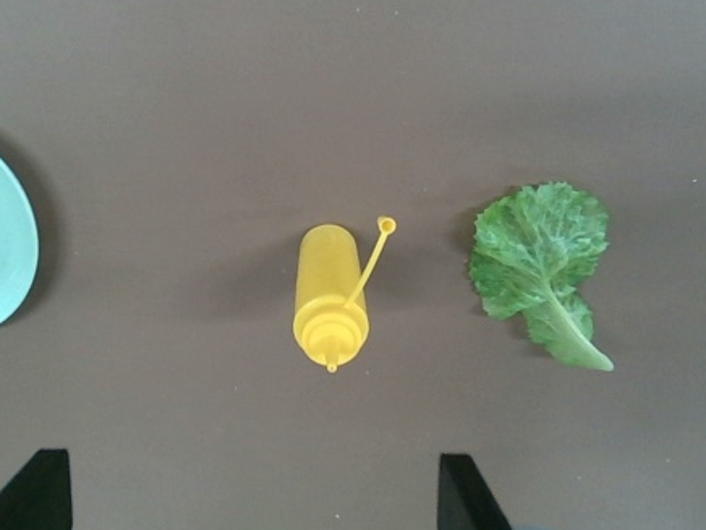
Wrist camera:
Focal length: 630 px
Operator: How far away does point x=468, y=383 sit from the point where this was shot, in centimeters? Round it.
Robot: 59 centimeters.
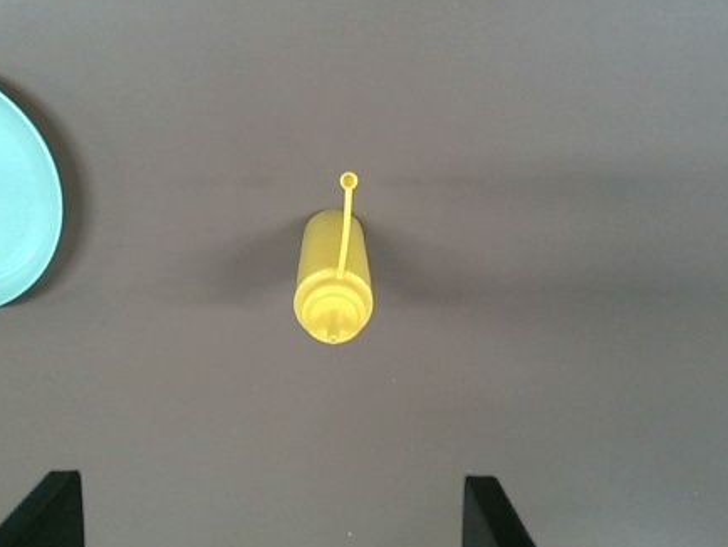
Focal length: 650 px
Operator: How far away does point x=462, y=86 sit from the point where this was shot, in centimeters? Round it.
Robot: 48 centimeters.
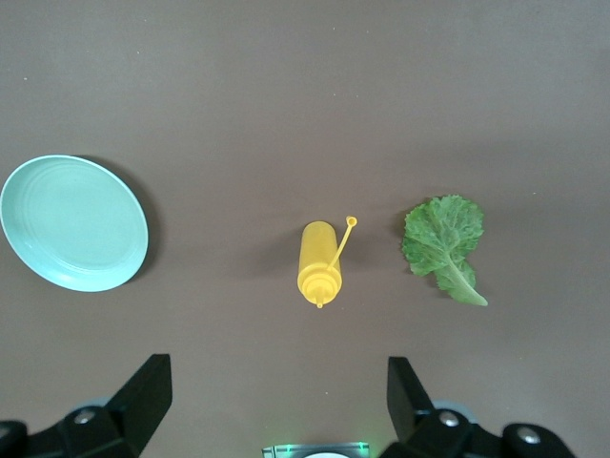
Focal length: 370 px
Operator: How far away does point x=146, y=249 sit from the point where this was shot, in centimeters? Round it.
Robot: 51 centimeters.
